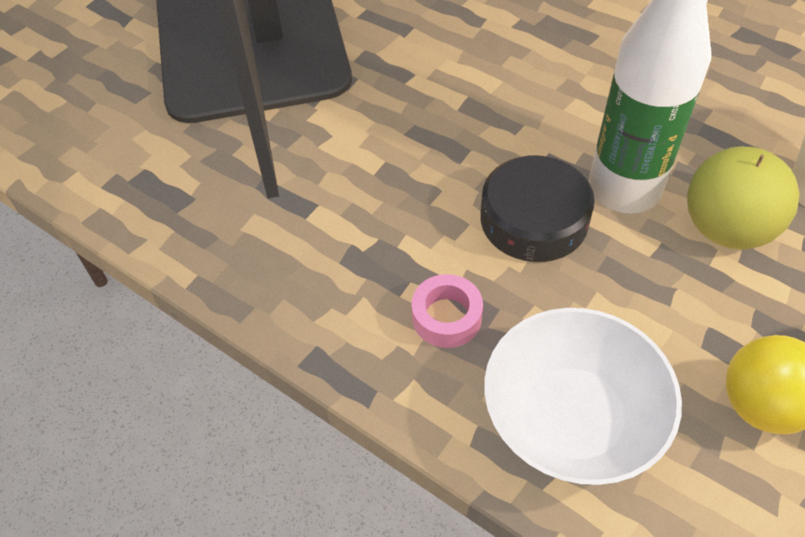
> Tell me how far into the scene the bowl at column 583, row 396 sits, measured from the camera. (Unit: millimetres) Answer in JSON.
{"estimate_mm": 550}
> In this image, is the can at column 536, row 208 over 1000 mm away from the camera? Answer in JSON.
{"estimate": false}
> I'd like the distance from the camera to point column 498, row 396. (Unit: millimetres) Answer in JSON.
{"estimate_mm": 530}
